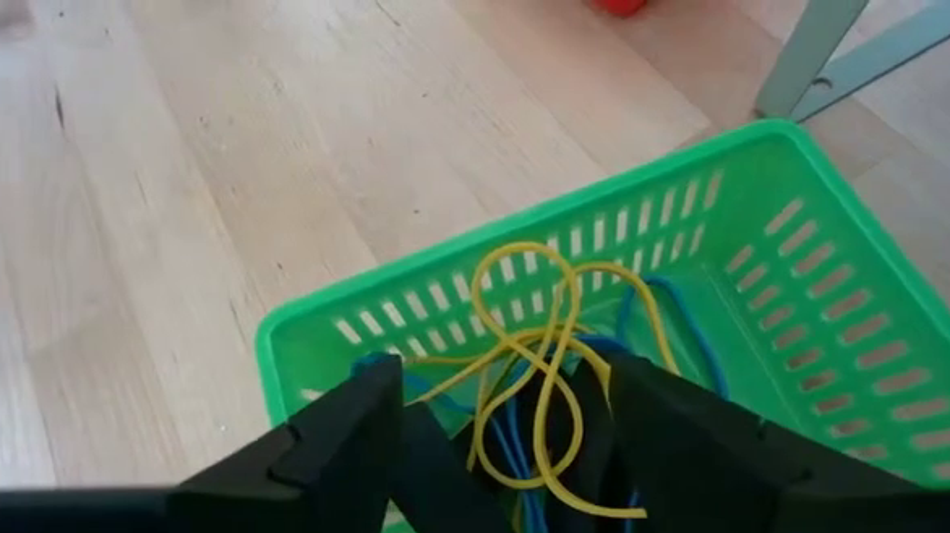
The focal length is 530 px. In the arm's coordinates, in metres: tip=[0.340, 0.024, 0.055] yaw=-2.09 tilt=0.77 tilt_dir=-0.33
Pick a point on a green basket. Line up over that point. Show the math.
Green basket: at (848, 355)
Going straight down, the gripper lands at: (529, 415)
Gap right in the picture ≈ 0.085 m
Gap up in the picture ≈ 0.013 m
Picture right, in the arm's axes = (cos(yaw), sin(yaw)) = (cos(-2.09), sin(-2.09)) = (-0.496, -0.868)
Picture up, in the arm's axes = (-sin(yaw), cos(yaw)) = (0.868, -0.496)
Move = gap right × picture right + gap up × picture up = 0.085 × (-0.496, -0.868) + 0.013 × (0.868, -0.496) = (-0.031, -0.080) m
Goal = tip + move = (0.340, 0.024) + (-0.031, -0.080) = (0.309, -0.056) m
Length of the move = √((-0.031)² + (-0.080)²) = 0.086 m
Lined up before moving (within 0.02 m)? 0.086 ≥ 0.02, so no
